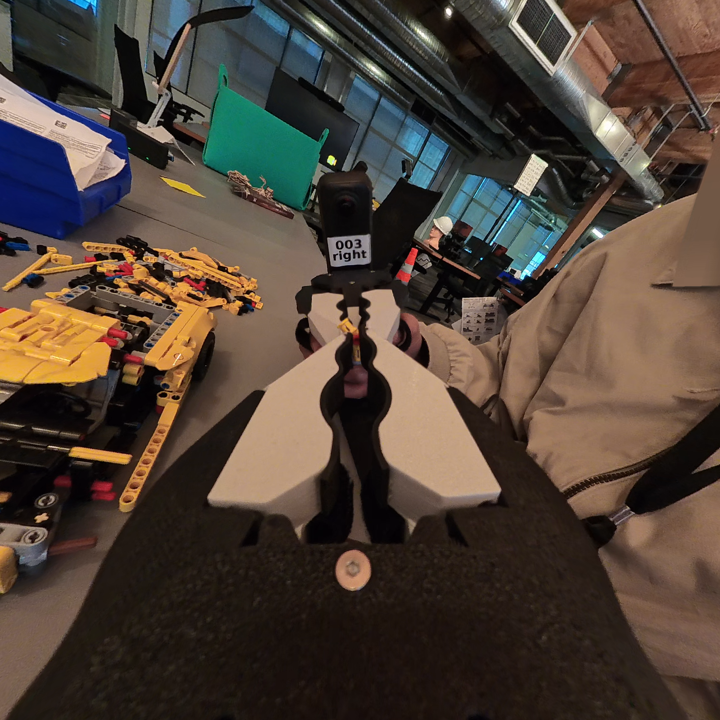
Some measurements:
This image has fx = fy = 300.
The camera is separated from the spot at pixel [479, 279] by 367.7cm.
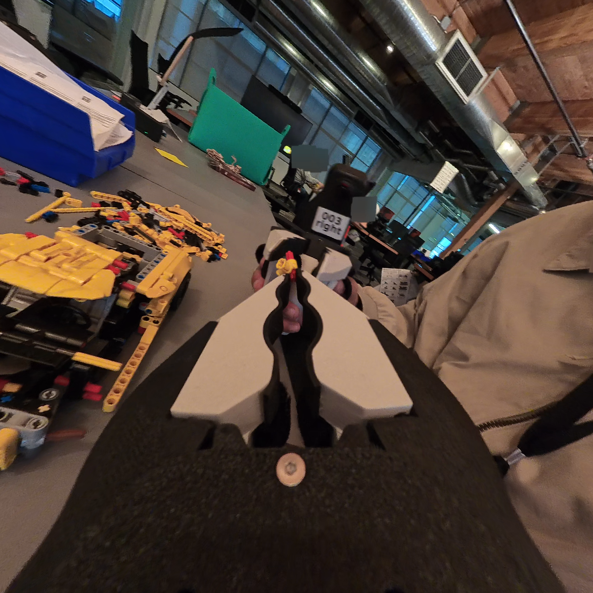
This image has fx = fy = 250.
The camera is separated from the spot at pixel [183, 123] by 232.4cm.
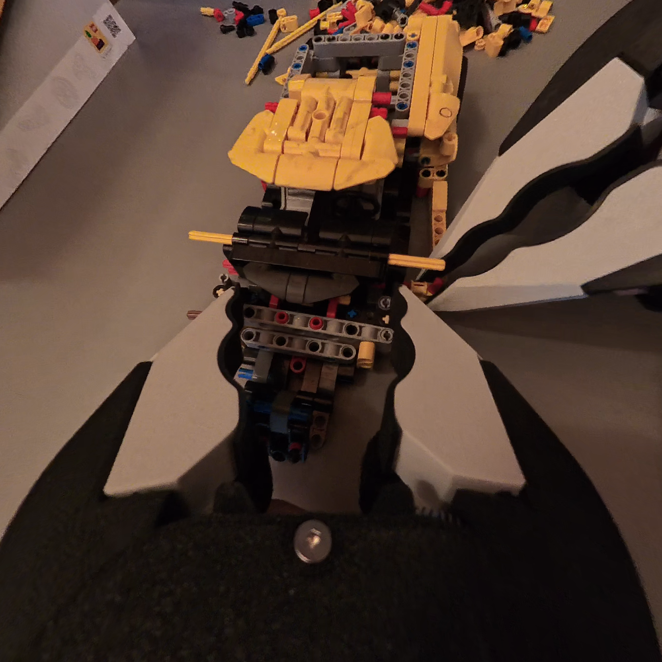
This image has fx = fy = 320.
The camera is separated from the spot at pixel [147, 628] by 4.2cm.
